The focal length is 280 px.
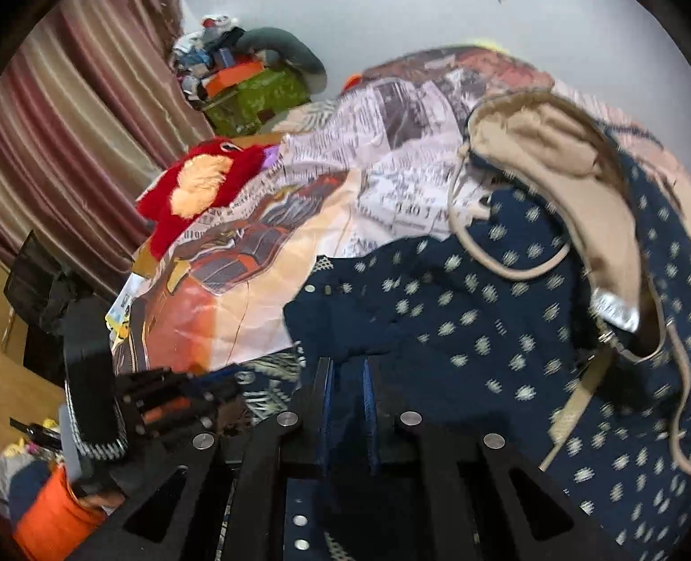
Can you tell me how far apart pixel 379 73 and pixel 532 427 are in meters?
0.582

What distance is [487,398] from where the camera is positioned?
0.148m

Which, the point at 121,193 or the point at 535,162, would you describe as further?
the point at 121,193

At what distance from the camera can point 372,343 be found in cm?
20.1

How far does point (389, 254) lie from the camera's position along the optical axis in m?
0.242

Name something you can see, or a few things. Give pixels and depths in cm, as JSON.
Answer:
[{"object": "green box", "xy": [260, 99], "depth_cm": 109.7}, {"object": "red plush toy", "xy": [201, 193], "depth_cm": 42.1}]

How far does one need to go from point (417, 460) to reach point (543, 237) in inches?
6.71

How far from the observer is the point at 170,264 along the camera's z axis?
0.937 ft

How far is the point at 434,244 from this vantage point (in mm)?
208

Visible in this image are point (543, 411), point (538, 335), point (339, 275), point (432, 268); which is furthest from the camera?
point (339, 275)

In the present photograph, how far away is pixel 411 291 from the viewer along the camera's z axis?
0.731ft

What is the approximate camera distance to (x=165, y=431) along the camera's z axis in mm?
138

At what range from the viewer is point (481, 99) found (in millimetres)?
315

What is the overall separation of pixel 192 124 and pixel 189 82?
27.7 centimetres

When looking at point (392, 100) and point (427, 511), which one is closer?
point (427, 511)

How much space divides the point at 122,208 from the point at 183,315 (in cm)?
136.6

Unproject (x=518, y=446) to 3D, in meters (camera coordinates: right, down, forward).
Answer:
(0.105, 0.100, 0.120)

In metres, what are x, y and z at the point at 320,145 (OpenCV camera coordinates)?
(-0.039, -0.209, 0.387)
